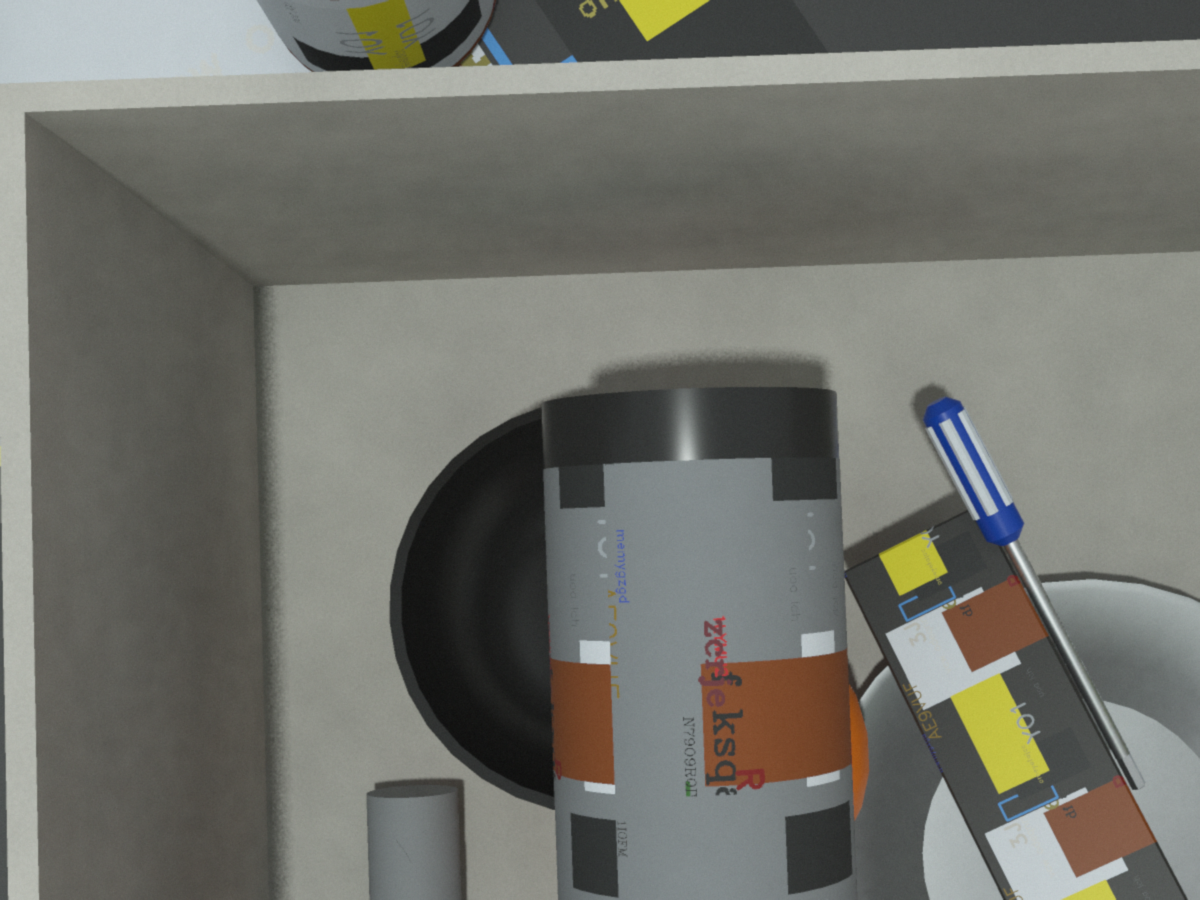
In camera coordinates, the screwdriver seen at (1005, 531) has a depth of 18.4 inches.
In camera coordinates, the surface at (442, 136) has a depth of 14.1 inches.
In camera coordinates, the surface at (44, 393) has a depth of 13.1 inches.
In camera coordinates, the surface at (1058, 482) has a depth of 21.3 inches.
